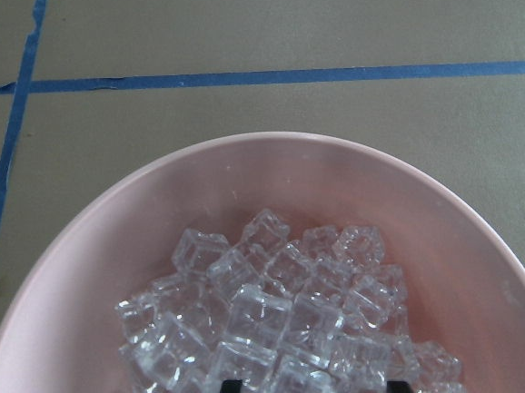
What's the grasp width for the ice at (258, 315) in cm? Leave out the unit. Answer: 2.5
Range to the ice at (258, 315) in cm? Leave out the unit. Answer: 19.6
